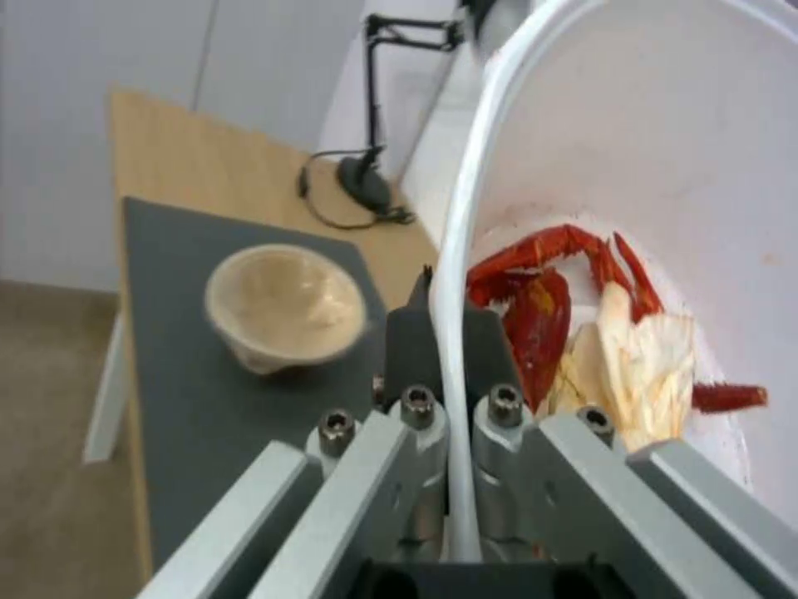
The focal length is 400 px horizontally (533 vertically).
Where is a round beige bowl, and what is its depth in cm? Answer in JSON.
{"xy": [283, 304], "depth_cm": 56.7}
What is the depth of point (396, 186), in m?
1.105
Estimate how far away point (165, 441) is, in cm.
41.6
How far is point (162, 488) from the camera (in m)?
0.388
